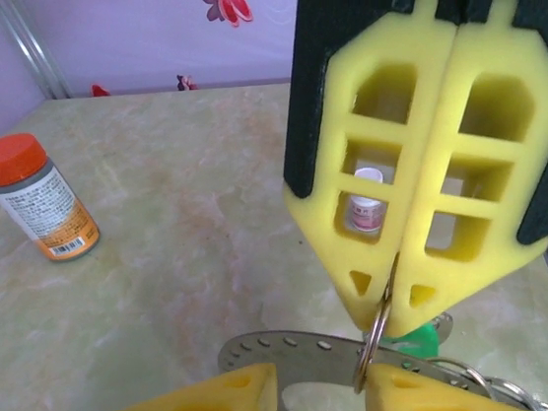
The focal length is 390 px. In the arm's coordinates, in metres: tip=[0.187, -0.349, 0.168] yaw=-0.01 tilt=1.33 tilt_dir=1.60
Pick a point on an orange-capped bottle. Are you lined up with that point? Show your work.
Orange-capped bottle: at (37, 197)
Spot straight below the gripper: (321, 364)
Error right in the picture ≈ -0.247 m
Error up in the picture ≈ 0.200 m
Picture right, in the arm's axes = (cos(yaw), sin(yaw)) = (cos(-0.01), sin(-0.01)) = (1.000, -0.010)
Picture up, in the arm's axes = (-sin(yaw), cos(yaw)) = (0.010, 1.000)
Move = error right × picture right + error up × picture up = -0.247 × (1.000, -0.010) + 0.200 × (0.010, 1.000) = (-0.245, 0.202) m
New position = tip + move = (0.187, -0.349) + (-0.245, 0.202) = (-0.058, -0.147) m
Length of the move = √((-0.245)² + 0.202²) = 0.318 m
Lined up (within 0.02 m)? 0.318 ≥ 0.02, so no
